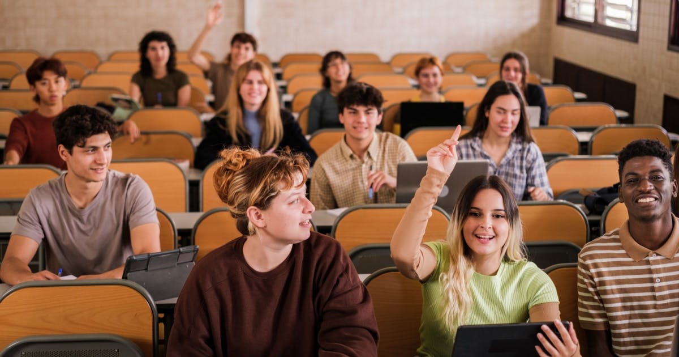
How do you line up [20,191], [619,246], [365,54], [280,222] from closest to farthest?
[280,222] → [619,246] → [20,191] → [365,54]

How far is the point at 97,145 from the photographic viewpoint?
3078 mm

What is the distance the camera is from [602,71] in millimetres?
8828

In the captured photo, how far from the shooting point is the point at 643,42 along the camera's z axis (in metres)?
7.71

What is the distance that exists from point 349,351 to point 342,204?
6.41ft

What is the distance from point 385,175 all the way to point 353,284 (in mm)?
1596

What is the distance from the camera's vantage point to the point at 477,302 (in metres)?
2.47

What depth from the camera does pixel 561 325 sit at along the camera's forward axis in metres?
2.12

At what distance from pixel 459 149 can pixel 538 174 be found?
1.35 feet

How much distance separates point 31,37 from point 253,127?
7273mm

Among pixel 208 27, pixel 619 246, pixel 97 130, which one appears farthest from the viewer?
pixel 208 27

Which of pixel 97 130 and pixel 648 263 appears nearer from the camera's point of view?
pixel 648 263

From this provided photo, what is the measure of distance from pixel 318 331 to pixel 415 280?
0.51 m

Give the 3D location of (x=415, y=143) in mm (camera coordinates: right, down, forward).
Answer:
(470, -219, 5047)

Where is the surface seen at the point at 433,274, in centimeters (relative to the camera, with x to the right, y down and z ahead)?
(29, 30, 253)

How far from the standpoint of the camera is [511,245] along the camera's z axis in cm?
251

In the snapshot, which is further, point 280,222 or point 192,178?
point 192,178

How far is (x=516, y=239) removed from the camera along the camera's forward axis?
2.51m

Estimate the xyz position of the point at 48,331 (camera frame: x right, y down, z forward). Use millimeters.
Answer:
(-887, 467, 2494)

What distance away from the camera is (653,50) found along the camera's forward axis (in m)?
7.50

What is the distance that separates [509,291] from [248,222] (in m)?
0.82

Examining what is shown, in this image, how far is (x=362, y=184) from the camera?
13.1 ft

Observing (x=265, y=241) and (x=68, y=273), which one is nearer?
(x=265, y=241)
